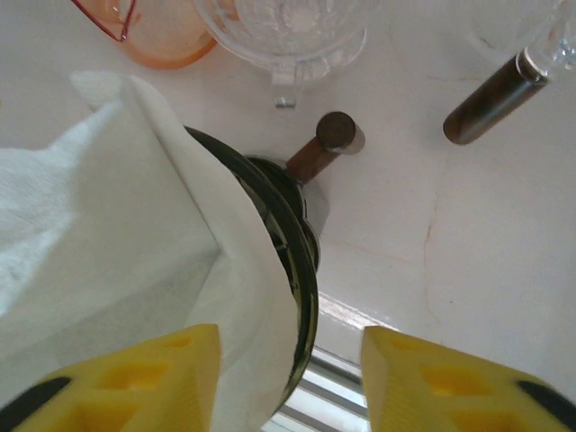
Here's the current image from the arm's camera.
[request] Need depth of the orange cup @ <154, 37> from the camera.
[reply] Around 26.8 centimetres.
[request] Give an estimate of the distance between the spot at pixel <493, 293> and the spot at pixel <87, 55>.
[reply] Roughly 36.1 centimetres in a straight line.
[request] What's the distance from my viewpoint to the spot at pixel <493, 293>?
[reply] It's 25.8 centimetres away.
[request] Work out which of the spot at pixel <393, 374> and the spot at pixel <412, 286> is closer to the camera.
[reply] The spot at pixel <393, 374> is nearer.
